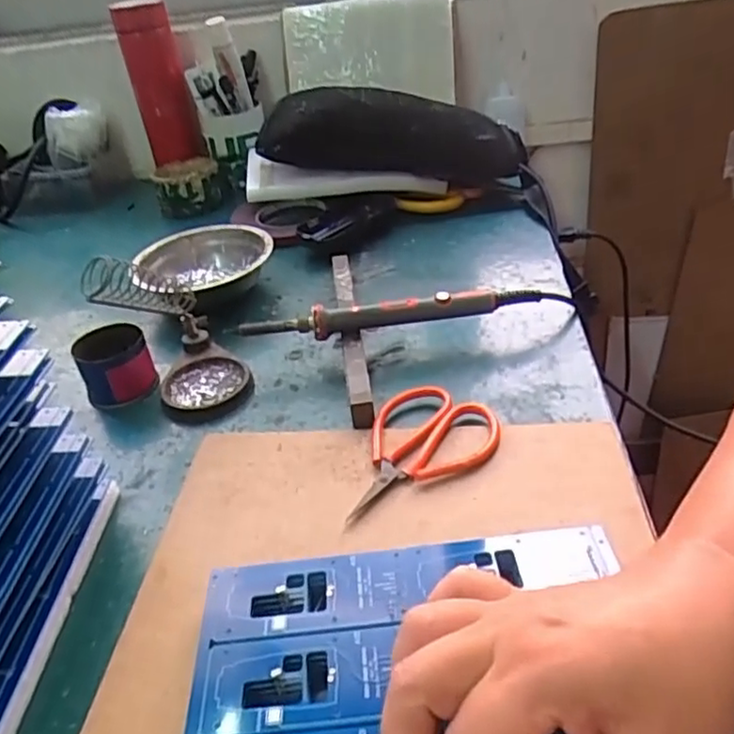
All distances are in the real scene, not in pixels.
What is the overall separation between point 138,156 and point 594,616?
2.632ft

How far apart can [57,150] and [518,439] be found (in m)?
0.684

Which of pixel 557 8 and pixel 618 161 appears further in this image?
pixel 618 161

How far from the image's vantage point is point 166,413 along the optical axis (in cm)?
46.0

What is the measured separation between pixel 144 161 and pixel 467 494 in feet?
2.174

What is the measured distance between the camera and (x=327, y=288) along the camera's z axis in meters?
0.581

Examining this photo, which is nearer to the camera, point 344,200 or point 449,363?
point 449,363

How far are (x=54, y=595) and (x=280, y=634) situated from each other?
0.130m

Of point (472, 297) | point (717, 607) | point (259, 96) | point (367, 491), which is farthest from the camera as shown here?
point (259, 96)

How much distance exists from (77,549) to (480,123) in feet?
1.707

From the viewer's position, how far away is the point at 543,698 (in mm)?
201

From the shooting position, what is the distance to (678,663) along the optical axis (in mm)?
204

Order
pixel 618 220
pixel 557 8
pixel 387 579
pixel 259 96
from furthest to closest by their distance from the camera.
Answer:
1. pixel 618 220
2. pixel 259 96
3. pixel 557 8
4. pixel 387 579

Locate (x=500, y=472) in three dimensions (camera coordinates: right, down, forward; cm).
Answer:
(7.8, 6.2, 38.8)

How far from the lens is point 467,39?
0.696 meters

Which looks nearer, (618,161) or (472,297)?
(472,297)

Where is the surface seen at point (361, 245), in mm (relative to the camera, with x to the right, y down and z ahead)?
(-6, -118, 632)

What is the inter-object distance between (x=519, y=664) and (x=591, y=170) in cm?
69.8

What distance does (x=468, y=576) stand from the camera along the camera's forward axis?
0.893 ft

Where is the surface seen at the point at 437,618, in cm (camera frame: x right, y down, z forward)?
(2.6, 9.2, 24.4)

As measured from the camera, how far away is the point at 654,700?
0.656 feet

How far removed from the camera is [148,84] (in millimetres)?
740

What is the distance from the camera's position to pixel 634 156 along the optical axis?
0.761 metres
